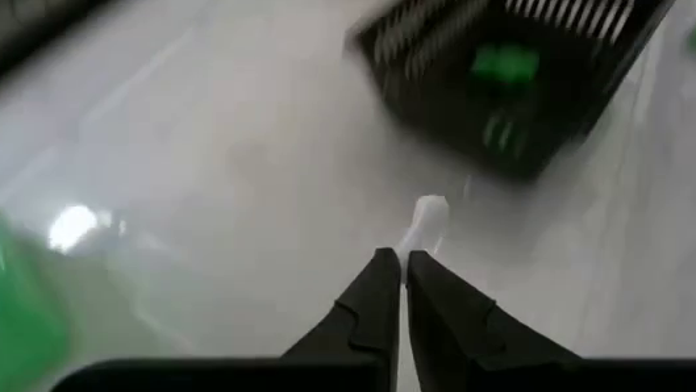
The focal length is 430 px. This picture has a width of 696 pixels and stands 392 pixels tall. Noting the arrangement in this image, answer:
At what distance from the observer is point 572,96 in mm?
229

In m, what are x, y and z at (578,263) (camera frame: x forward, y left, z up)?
(0.176, -0.098, -0.029)

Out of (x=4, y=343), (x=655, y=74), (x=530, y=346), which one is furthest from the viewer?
(x=655, y=74)

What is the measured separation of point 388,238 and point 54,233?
171 millimetres

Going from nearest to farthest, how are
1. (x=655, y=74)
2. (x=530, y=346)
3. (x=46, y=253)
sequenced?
1. (x=530, y=346)
2. (x=46, y=253)
3. (x=655, y=74)

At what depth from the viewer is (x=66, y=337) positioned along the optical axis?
18.3 centimetres

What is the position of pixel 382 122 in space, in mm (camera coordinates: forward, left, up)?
(239, -19, 41)

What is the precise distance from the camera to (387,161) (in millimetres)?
222

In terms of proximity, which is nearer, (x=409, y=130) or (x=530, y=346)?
(x=530, y=346)

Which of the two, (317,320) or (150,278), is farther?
(150,278)

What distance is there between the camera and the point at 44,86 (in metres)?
0.299

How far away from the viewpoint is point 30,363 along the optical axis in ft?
0.562

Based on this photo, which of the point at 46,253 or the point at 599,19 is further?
the point at 599,19

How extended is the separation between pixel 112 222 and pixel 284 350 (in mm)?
117

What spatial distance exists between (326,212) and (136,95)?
16.4 cm

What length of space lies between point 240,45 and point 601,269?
26.0cm

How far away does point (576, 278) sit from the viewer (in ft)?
0.566

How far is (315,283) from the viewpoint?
0.613ft

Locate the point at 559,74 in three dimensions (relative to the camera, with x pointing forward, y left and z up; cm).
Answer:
(24.0, -12.3, 7.0)

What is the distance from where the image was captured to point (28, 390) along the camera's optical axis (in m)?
0.176

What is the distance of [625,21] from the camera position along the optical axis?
9.27 inches

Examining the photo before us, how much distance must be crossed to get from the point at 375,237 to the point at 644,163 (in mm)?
137

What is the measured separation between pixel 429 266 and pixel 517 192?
0.124 m
